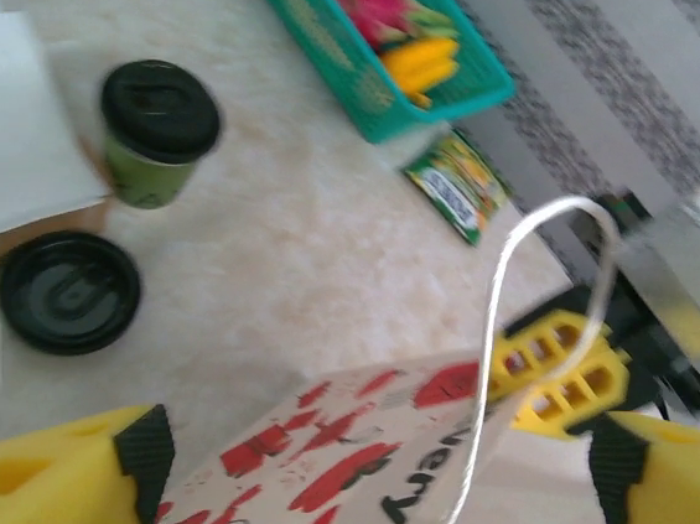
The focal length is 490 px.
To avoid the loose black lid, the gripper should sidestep right.
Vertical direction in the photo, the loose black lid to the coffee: up.
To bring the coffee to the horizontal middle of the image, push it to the right.
